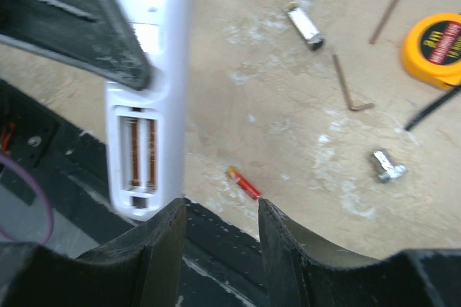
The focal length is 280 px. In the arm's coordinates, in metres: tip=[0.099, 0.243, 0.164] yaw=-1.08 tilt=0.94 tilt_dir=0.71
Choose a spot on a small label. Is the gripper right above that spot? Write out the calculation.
Small label: at (445, 41)
Spot straight below the gripper: (263, 195)
Offset right in the picture: about 0.163 m
Offset up in the picture: about 0.135 m
Picture right, in the arm's axes = (cos(yaw), sin(yaw)) = (cos(-1.08), sin(-1.08)) = (0.471, -0.882)
Picture up, in the arm's axes = (-sin(yaw), cos(yaw)) = (0.882, 0.471)
Move = offset right * picture right + offset up * picture up = 0.163 * (0.471, -0.882) + 0.135 * (0.882, 0.471) = (0.196, -0.080) m
Goal = tip + move = (0.099, 0.243) + (0.196, -0.080) = (0.295, 0.163) m
Length of the move = sqrt(0.196^2 + (-0.080)^2) = 0.212 m
Lined up (within 0.02 m)? 0.212 >= 0.02, so no
